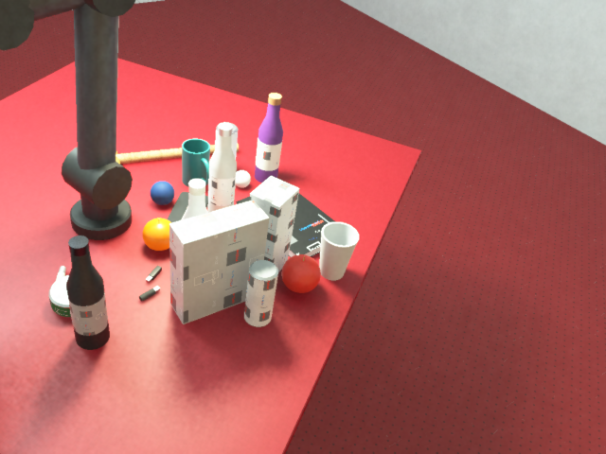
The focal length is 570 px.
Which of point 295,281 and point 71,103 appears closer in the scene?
point 295,281

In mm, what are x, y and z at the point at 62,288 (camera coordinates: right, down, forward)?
(-451, 115, 1054)

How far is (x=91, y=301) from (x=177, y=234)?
7.01 inches

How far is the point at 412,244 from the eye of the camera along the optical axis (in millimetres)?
2651

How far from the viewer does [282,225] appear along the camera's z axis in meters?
1.116

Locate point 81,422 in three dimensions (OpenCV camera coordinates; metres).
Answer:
(-0.352, 0.311, 0.894)

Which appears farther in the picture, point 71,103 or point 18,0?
point 71,103

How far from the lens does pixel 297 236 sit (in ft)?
4.214

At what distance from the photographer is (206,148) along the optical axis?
1.390m

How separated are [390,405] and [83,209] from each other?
1.260 meters

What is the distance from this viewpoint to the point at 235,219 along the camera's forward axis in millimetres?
1010

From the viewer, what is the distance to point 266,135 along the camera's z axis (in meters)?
1.372

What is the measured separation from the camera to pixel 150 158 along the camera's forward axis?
145.1cm

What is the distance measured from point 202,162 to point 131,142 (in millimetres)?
283

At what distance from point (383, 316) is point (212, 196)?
3.936ft

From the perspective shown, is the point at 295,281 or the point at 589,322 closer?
the point at 295,281

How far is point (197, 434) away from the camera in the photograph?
90.8 centimetres

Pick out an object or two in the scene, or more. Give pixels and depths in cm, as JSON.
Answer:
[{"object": "bottle", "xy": [86, 297], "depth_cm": 91.6}, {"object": "box", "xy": [214, 258], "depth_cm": 101.0}, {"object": "ball", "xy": [162, 193], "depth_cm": 129.8}]
